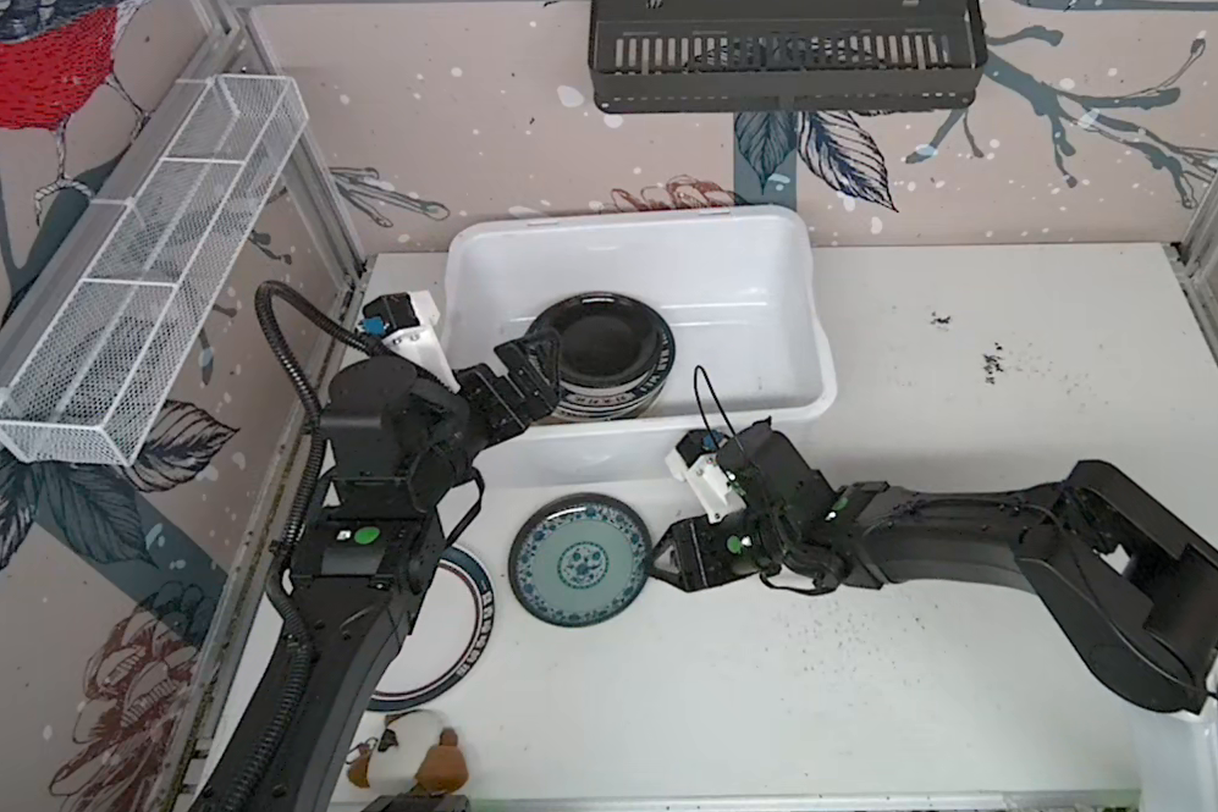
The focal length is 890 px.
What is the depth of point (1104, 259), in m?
1.247
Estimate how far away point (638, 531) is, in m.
0.960
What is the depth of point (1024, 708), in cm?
84.4
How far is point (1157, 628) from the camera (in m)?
0.511
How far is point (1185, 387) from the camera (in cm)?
110.5
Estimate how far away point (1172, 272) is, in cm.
123.6
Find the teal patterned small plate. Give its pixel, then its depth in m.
(579, 558), 0.951 m
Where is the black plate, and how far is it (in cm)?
(619, 330), 111.4 cm
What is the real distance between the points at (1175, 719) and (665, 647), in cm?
48.4
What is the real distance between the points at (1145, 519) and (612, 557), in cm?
57.6
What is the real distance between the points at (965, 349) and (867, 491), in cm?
48.8
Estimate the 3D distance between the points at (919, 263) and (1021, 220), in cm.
15.4
